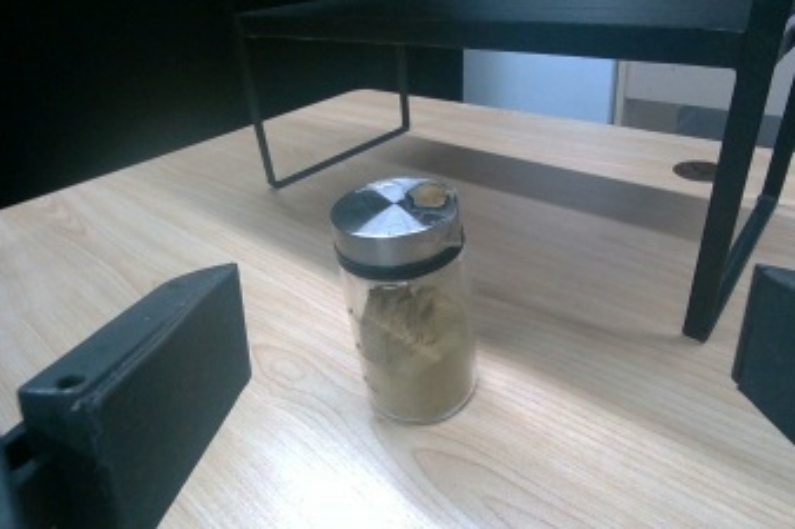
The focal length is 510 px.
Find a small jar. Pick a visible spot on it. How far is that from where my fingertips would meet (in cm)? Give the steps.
Where the fingertips would meet: at (484, 276), depth ≈ 11.2 cm
Small jar: at (398, 224), depth ≈ 27.0 cm
Ahead = object depth − fingertip depth = 27.0 − 11.2 = 15.8 cm
Right of the fingertips ≈ -3.2 cm
Down from the fingertips ≈ -1.8 cm
Total distance = √(ahead² + right² + down²) = √(15.8² + (-3.2)² + (-1.8)²) = 16.2 cm
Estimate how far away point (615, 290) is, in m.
0.414
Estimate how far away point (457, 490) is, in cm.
27.4
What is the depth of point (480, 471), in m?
0.283
